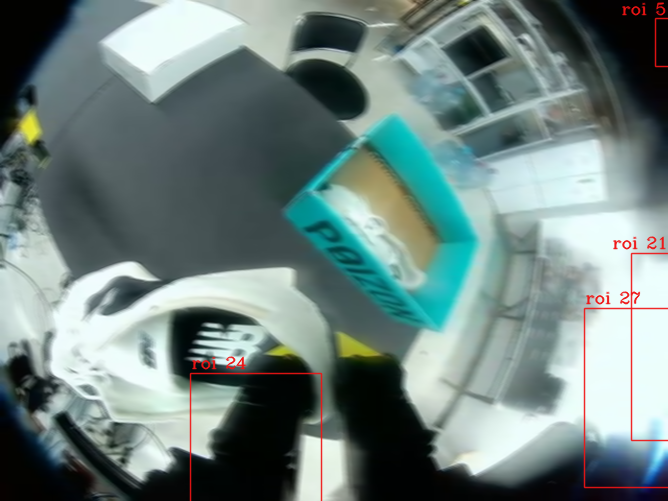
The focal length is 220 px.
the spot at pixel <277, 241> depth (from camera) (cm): 43.4
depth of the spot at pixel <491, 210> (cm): 241.4
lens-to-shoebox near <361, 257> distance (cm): 36.0
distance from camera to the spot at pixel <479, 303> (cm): 215.6
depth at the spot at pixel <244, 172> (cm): 40.6
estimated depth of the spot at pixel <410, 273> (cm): 43.4
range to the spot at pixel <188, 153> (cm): 35.3
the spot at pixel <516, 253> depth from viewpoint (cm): 266.9
